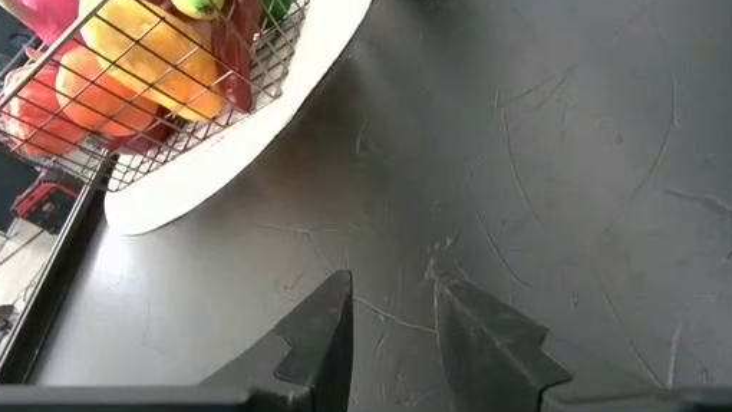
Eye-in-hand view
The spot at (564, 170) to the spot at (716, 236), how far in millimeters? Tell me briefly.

About 50 millimetres, straight-line.

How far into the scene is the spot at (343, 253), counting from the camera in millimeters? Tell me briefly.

I'd say 208 millimetres.

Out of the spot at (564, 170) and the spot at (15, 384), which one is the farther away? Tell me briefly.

Looks like the spot at (15, 384).

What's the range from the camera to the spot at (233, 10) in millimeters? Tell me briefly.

Its depth is about 307 millimetres.

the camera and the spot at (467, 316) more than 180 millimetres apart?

nope

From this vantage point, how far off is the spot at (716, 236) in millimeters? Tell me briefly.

It's 124 millimetres away.

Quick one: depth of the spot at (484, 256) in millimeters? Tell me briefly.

Roughly 164 millimetres.

